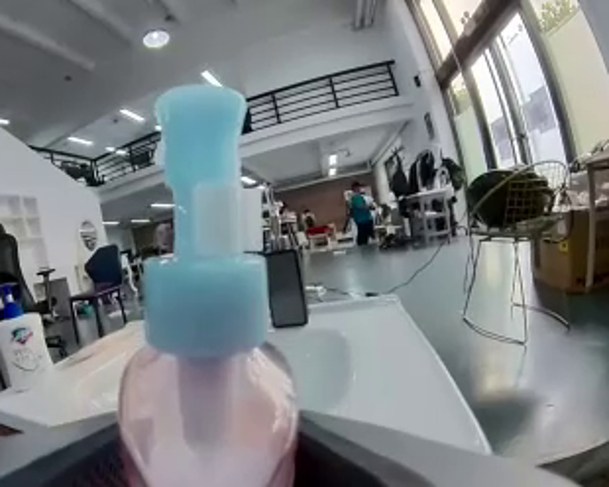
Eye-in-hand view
distance camera the point at (x=93, y=16)
Measure in feet. -> 14.4ft
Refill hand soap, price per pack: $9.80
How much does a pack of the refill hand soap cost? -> A pack of the refill hand soap costs $9.80.
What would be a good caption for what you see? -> A pale pink pump bottle with a light blue top stands close to the camera in a bright, open workspace.
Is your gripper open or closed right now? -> Its jaws look at least partly open, with space between them, though only their edges are in view.
Kindly provide the distance between the point at (x=464, y=289) and the point at (x=496, y=228). Measure in feet. -> 2.9ft
is the bottle at (x=205, y=419) further away than 0.4ft from cam -> No
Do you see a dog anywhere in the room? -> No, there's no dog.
